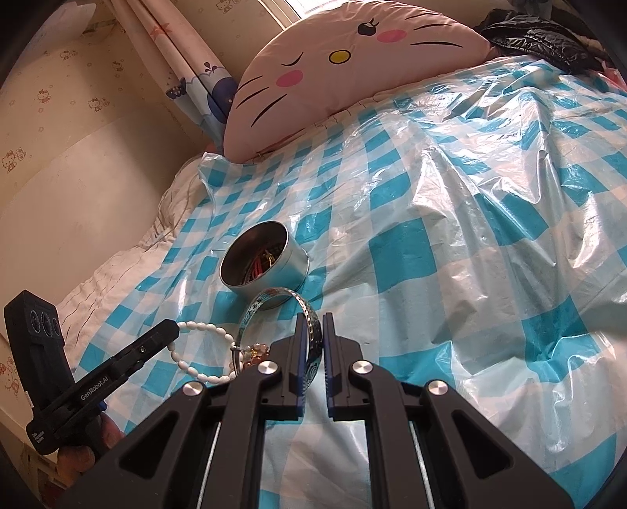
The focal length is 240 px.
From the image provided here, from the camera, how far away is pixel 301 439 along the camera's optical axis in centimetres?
12.9

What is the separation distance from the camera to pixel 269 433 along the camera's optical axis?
0.485ft

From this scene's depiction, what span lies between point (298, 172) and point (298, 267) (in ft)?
1.223

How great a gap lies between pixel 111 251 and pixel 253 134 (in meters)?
0.693

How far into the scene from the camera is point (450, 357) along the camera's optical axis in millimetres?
128

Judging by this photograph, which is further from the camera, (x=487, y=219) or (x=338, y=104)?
(x=338, y=104)

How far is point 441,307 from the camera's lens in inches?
5.93

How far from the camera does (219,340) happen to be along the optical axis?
0.848 feet

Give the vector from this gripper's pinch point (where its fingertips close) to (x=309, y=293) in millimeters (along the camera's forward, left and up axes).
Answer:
(117, 6, 5)

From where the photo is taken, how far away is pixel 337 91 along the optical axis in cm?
65.7

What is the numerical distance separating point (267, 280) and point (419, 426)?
0.661ft

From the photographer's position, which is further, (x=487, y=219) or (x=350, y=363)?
(x=487, y=219)

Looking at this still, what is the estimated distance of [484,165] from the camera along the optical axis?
0.203 metres

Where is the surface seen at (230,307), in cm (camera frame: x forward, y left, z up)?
(29.4, 10.8, -5.7)

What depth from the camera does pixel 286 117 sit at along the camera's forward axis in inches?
29.25

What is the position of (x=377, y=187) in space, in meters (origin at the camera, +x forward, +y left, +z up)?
(0.292, -0.081, 0.097)

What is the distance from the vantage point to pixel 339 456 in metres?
0.103

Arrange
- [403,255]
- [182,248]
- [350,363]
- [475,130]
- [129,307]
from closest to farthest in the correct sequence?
[350,363]
[403,255]
[475,130]
[129,307]
[182,248]

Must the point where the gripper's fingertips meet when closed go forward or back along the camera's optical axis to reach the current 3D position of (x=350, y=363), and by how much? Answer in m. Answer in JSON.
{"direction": "back", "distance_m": 0.048}

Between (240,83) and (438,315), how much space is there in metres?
1.018

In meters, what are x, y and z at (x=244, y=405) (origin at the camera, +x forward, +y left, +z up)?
(0.058, 0.020, -0.041)

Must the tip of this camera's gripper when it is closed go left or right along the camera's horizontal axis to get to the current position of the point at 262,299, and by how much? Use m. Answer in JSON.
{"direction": "left", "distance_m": 0.040}

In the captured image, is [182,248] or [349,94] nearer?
[182,248]

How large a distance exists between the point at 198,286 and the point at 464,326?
1.307ft

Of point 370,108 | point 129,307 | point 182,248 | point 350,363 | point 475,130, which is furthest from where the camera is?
point 370,108

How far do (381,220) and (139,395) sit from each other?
392mm

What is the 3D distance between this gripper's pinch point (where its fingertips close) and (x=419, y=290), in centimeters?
8.8
